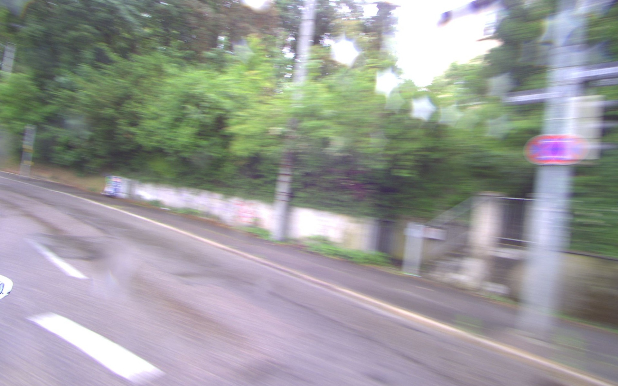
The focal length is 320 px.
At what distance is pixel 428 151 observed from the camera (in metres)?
7.71

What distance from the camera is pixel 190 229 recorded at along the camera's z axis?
10064 mm

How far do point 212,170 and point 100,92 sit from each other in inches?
274

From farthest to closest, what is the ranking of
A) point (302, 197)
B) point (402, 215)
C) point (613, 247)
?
1. point (302, 197)
2. point (402, 215)
3. point (613, 247)

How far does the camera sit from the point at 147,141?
1383 centimetres

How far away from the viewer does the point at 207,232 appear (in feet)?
32.9

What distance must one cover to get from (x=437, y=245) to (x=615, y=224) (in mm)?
3596

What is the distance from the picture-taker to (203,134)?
12417 mm

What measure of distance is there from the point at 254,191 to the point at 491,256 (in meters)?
7.66

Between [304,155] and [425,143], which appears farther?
[304,155]

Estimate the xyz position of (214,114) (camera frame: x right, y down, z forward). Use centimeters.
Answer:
(-357, -312, 1183)

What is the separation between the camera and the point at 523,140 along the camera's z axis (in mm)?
6388

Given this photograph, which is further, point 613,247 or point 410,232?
point 410,232

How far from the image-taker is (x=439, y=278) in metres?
7.00

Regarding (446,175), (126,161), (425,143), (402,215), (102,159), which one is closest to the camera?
(425,143)

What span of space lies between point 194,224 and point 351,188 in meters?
6.09

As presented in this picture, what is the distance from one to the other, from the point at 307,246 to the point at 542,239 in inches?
217

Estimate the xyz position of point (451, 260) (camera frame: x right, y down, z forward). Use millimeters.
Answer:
(3035, 1230, 6854)

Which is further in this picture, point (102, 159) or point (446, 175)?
point (102, 159)

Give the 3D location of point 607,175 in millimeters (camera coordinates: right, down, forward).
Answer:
(4942, -413, 5285)

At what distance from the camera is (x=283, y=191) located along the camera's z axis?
32.9 ft

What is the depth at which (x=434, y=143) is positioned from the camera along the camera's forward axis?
7.52 m

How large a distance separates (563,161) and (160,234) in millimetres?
9175
